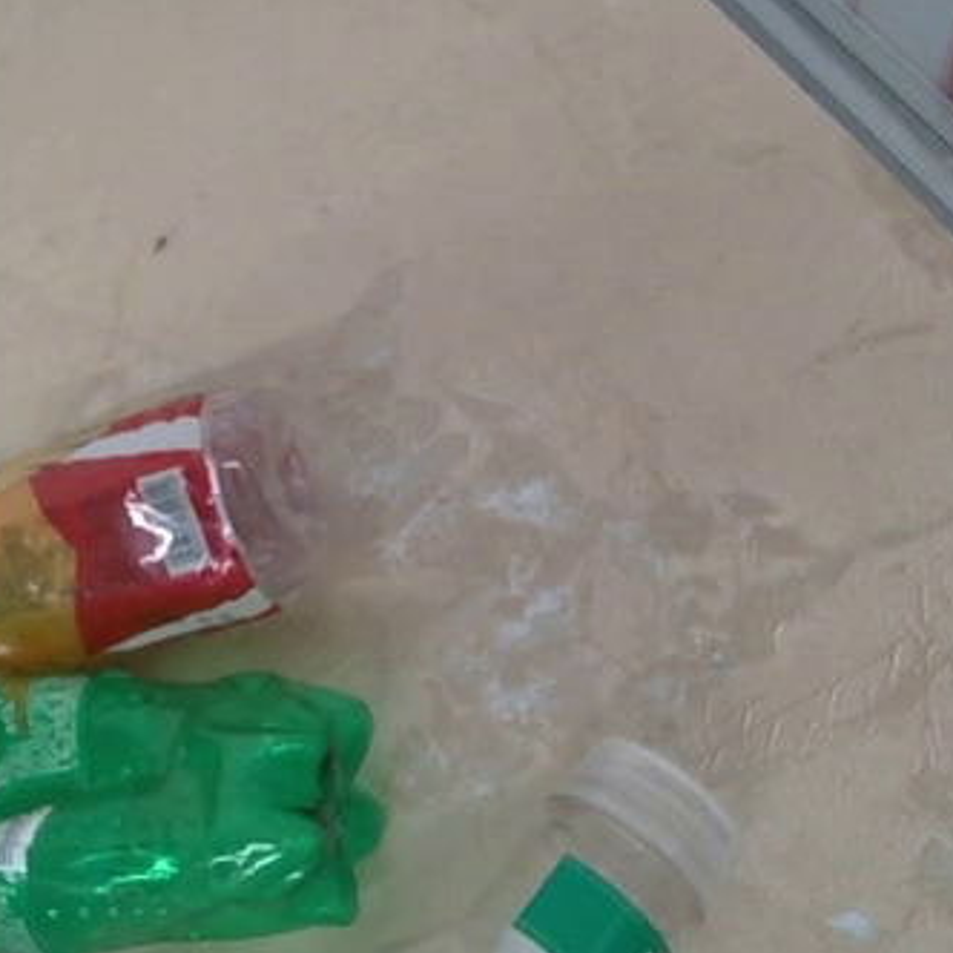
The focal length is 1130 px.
Input: How far does the red-labelled bottle at (119, 520) sit from the gripper fingertips? [cm] Round it.
Output: That's about 19 centimeters.
Input: Please report the distance between the fingertips and the crushed green bottle at (119, 808). [cm] Round it.
Output: 18 centimeters from the fingertips.
